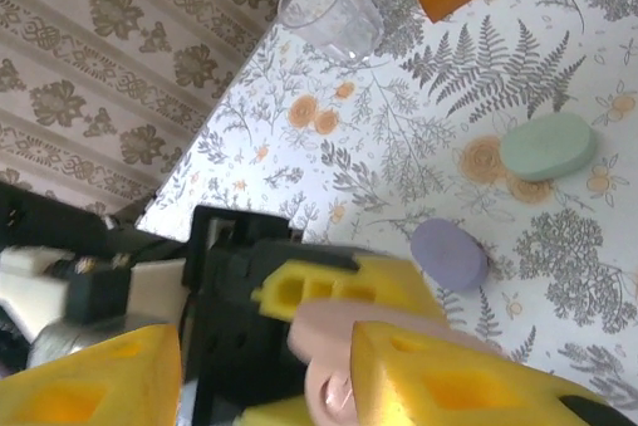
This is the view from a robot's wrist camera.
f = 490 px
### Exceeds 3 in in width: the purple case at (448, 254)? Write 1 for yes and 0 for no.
0

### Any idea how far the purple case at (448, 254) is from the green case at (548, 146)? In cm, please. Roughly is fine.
10

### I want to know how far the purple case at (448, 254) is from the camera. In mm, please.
359

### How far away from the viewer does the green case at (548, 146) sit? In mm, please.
341

